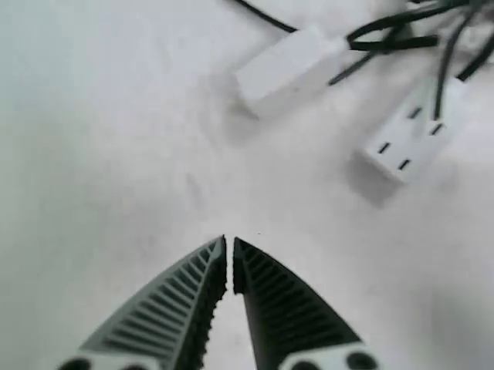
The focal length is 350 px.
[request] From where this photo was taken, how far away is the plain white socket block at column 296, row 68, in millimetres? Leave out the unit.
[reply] 160
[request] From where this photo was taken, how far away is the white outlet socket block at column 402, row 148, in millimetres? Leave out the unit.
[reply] 172
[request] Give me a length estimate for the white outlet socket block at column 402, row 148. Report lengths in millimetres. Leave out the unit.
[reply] 57
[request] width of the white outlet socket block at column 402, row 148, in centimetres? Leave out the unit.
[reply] 2.9
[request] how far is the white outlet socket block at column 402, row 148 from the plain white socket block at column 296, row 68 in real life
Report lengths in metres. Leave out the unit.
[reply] 0.066
